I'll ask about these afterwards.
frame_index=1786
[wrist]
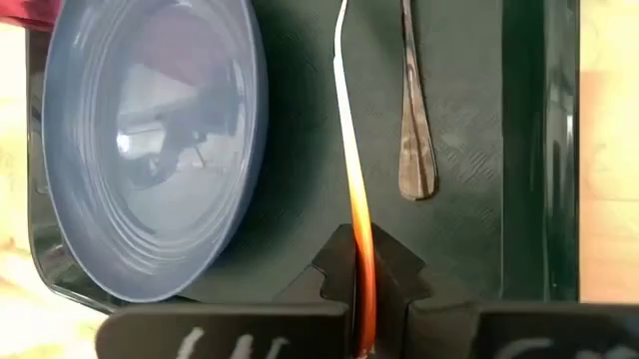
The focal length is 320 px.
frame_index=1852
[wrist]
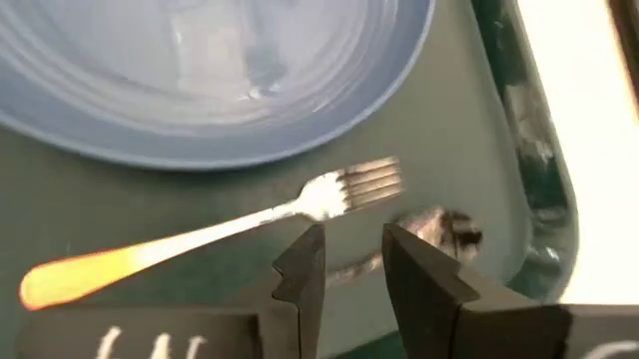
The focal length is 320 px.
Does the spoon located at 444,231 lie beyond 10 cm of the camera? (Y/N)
Y
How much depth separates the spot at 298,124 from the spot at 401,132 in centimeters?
3.3
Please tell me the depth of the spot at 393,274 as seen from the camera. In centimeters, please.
9.0
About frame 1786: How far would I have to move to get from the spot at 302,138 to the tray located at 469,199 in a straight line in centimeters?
9.2
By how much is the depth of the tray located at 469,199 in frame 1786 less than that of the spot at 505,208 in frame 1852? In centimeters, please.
7.6
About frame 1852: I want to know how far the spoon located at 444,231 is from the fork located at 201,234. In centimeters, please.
12.9
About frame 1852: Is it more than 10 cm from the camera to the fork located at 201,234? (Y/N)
Y
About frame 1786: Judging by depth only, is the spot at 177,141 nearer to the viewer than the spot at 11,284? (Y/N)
Y
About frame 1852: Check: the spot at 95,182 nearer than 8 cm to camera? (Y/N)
N
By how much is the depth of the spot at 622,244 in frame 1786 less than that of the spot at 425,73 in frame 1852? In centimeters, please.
9.8
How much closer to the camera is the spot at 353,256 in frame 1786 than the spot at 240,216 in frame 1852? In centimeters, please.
8.1
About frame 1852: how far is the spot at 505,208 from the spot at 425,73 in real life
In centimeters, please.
10.5
